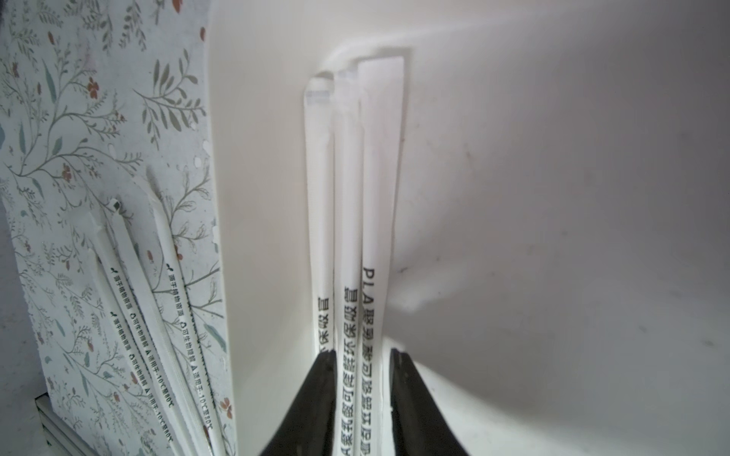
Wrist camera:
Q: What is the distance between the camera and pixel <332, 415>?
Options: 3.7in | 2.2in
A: 3.7in
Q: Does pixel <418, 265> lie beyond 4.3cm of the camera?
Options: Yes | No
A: Yes
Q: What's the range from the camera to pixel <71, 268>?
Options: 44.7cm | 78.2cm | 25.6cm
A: 25.6cm
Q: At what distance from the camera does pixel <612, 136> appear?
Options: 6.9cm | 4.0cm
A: 6.9cm
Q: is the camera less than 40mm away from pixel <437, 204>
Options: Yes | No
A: No
